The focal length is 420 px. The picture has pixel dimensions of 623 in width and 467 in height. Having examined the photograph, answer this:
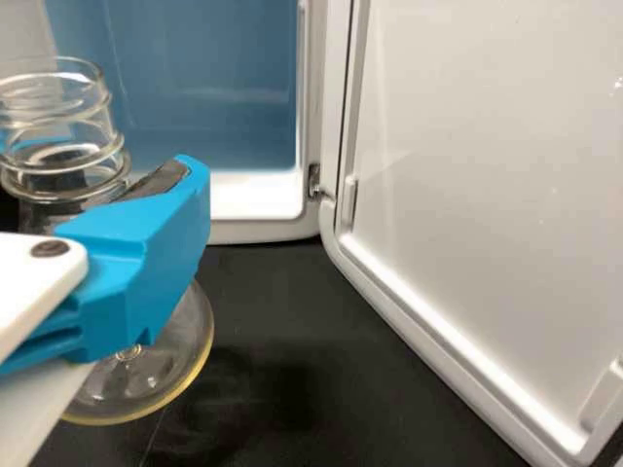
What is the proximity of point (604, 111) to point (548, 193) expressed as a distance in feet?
0.119

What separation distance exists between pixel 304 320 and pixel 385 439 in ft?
0.319

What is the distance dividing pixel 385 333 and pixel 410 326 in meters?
0.026

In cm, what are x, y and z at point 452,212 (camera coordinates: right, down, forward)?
(7.6, -1.1, 22.2)

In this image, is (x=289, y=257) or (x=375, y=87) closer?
(x=375, y=87)

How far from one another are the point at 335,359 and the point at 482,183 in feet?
0.467

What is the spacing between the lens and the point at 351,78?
0.869 ft

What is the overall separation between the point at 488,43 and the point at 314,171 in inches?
7.02

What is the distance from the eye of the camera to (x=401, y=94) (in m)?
0.236

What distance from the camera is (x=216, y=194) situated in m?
0.397

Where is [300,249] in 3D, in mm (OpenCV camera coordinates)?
(-6, 13, 372)

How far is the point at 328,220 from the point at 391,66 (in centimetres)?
13.3

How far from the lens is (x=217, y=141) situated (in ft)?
1.636

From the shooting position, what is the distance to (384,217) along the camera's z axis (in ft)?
0.910

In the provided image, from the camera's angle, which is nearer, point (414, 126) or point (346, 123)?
point (414, 126)

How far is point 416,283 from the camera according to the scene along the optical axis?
0.866ft

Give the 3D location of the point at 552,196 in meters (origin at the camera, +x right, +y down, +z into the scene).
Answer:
(0.098, -0.015, 0.171)

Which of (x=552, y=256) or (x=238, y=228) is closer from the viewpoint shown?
(x=552, y=256)

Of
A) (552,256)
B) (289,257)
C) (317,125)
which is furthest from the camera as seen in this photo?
(289,257)

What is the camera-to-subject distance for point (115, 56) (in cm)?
47.2

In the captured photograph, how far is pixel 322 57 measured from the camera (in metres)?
0.294

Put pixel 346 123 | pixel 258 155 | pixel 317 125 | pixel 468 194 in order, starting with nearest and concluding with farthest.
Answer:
1. pixel 468 194
2. pixel 346 123
3. pixel 317 125
4. pixel 258 155

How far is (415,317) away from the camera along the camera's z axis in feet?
0.867
